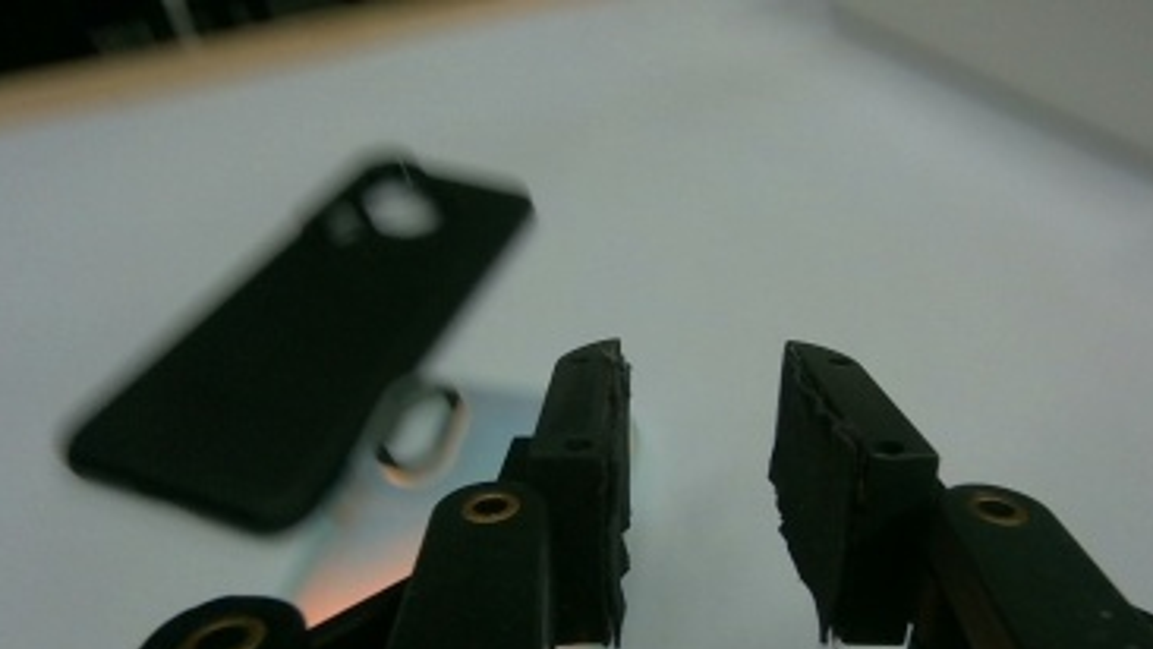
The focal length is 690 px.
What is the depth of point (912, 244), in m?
0.259
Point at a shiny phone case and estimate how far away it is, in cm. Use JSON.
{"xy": [363, 534], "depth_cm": 17.1}
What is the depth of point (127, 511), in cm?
17.1
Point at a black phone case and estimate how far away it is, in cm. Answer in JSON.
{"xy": [288, 379], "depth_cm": 19.0}
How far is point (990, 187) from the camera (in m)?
0.287
